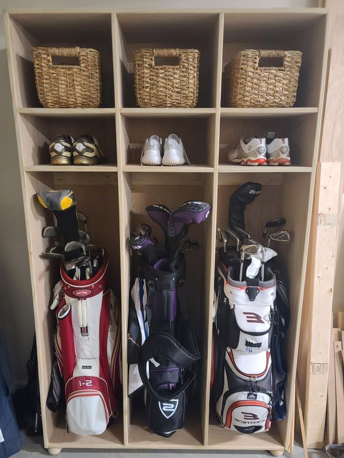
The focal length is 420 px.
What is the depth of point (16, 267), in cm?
231.5
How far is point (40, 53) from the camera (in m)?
1.75
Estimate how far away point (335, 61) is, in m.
1.95
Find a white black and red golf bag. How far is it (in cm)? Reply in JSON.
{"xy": [248, 334], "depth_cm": 189.8}
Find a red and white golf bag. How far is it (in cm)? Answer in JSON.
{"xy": [89, 351], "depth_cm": 197.9}
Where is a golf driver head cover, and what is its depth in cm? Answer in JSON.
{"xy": [63, 214], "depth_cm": 191.8}
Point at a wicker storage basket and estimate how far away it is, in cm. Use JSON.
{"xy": [261, 79], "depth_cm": 174.4}
